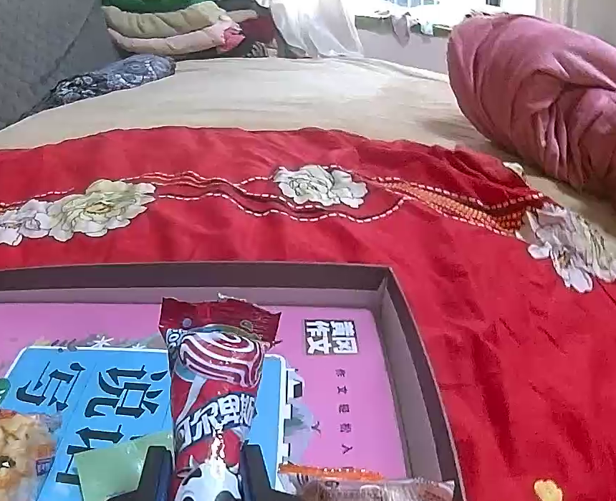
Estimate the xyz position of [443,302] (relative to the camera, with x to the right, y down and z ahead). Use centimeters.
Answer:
(9.5, 3.2, 29.4)

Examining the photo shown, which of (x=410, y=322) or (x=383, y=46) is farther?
(x=383, y=46)

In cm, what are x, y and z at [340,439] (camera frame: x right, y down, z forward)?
(1.8, 8.7, 19.5)

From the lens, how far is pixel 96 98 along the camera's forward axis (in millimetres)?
1028

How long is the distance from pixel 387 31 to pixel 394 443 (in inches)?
112.57

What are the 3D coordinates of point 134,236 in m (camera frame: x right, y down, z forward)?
(-0.144, -0.015, 0.350)

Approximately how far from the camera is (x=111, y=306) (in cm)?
27.5

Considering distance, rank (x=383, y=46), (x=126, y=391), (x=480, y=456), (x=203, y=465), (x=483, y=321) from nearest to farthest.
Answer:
1. (x=203, y=465)
2. (x=480, y=456)
3. (x=126, y=391)
4. (x=483, y=321)
5. (x=383, y=46)

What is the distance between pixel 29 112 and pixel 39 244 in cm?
89.2

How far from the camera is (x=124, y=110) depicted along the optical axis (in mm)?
839

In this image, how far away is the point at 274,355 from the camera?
0.245 m

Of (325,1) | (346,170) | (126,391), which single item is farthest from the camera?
(325,1)

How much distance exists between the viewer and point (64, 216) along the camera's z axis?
0.391m

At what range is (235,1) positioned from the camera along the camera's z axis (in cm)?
205.1

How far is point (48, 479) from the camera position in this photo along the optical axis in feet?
0.502

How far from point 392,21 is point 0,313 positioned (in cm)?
285.8

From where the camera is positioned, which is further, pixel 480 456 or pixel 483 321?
pixel 483 321

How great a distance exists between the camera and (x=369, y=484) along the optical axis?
0.123 meters

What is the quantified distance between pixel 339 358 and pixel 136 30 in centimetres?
179.8

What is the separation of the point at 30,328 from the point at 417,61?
9.353ft

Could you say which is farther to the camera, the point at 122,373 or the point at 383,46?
the point at 383,46

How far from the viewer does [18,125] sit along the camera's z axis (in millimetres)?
810

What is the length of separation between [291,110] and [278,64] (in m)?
0.756
